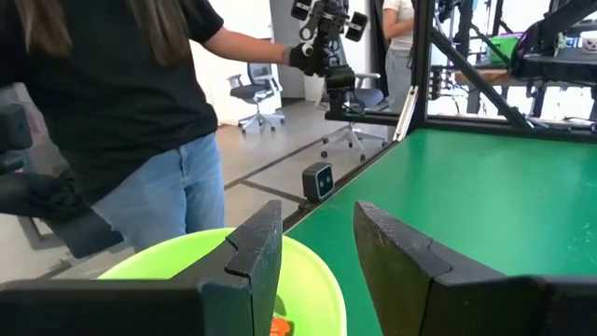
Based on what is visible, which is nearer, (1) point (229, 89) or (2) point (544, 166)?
(2) point (544, 166)

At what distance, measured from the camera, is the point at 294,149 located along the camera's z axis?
11.128 ft

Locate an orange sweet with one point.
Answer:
(278,325)

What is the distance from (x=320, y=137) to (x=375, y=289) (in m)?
3.611

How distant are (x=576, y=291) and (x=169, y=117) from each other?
684mm

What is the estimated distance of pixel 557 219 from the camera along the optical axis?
369 millimetres

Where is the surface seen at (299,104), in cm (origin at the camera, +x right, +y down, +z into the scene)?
(2.8, -106.9, 522.3)

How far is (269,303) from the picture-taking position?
0.081 metres

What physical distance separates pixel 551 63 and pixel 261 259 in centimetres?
86.9

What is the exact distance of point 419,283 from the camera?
6.3 centimetres

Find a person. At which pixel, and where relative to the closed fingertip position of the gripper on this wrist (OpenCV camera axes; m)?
[112,112], offset (-0.363, -0.121, 0.464)

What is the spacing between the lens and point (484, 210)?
0.401 m

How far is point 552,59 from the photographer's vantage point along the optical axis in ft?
2.214

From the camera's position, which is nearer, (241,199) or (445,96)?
(445,96)

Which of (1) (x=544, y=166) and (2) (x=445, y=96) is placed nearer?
(1) (x=544, y=166)

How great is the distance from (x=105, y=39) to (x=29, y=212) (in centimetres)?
80.3

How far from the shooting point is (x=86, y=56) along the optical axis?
0.523m

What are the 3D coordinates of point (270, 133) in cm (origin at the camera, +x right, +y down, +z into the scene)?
(-35.7, -42.7, 400.2)

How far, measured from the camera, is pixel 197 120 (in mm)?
690
